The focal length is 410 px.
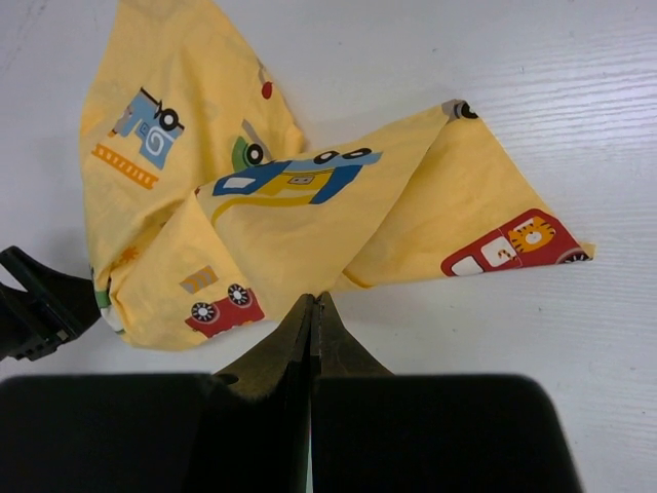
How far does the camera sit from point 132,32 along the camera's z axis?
1.335 ft

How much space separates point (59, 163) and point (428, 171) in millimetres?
437

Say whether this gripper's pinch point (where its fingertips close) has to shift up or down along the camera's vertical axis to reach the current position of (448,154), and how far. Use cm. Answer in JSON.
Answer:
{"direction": "up", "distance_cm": 8.6}

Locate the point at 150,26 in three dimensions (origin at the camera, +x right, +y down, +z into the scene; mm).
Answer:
(-178, -220, 396)

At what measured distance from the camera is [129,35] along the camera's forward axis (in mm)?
409

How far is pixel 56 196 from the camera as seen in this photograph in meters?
0.484

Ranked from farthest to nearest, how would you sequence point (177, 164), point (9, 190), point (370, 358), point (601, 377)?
point (9, 190), point (177, 164), point (601, 377), point (370, 358)

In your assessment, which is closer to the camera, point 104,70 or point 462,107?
point 462,107

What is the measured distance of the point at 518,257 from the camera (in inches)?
10.60

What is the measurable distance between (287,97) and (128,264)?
20.4 cm

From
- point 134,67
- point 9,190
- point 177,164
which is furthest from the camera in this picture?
point 9,190

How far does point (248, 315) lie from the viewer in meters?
0.327

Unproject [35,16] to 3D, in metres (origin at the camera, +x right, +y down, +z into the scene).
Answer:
(-0.345, -0.272, 0.470)

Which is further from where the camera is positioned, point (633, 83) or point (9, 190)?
point (9, 190)

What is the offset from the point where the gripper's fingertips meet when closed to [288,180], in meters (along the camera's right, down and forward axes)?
(-0.024, -0.067, 0.133)

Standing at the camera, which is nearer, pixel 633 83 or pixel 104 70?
pixel 633 83

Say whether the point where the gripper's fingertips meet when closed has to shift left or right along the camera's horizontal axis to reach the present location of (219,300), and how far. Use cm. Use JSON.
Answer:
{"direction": "left", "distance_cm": 8.4}

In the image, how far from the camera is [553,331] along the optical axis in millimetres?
271

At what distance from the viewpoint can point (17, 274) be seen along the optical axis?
0.361 m

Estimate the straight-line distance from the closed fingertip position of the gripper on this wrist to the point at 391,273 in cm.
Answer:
16.4

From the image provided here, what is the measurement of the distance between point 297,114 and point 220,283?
0.151m

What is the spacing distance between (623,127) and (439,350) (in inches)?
7.42

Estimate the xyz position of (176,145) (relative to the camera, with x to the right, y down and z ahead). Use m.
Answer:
(-0.137, -0.093, 0.359)

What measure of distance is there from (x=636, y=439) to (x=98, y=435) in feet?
1.083

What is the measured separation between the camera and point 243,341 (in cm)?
38.5

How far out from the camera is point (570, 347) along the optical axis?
26.8 cm

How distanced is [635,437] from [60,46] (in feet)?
2.118
